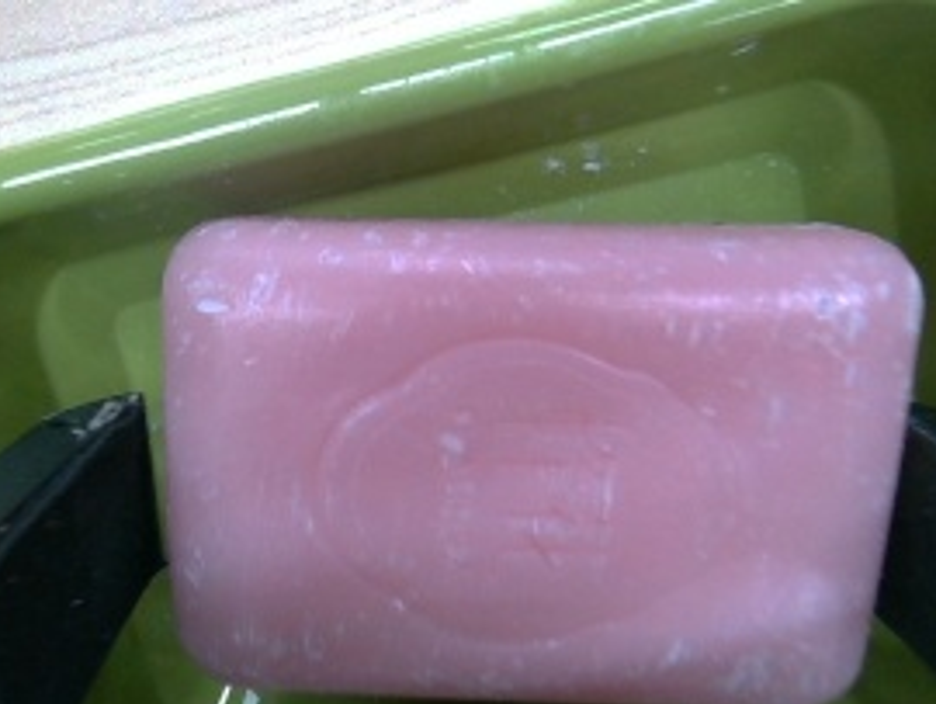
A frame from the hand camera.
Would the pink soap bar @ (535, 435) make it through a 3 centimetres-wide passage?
no
